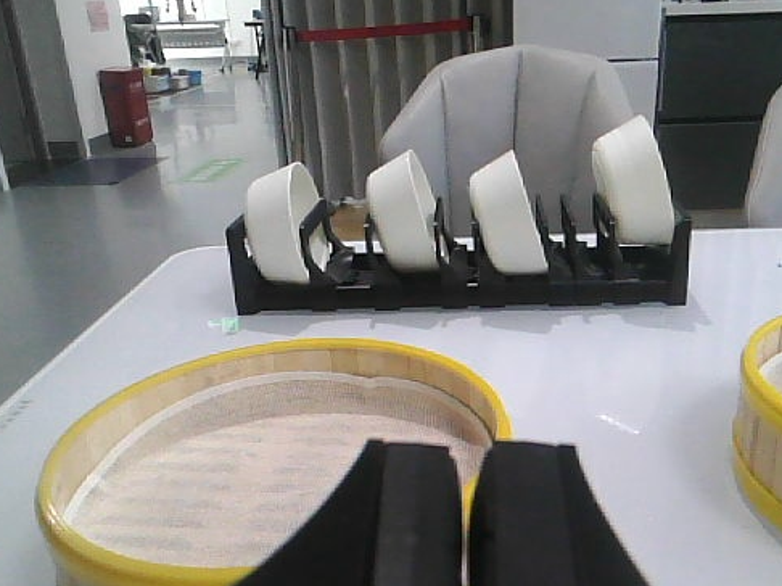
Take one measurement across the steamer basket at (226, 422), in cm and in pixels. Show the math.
Actual size ≈ 21.7 cm
Edges: (52, 548), (470, 371)
Size in the image = √((470 - 52)² + (548 - 371)²) = 454 px
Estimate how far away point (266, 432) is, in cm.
46.7
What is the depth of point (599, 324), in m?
0.665
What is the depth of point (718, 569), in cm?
38.2
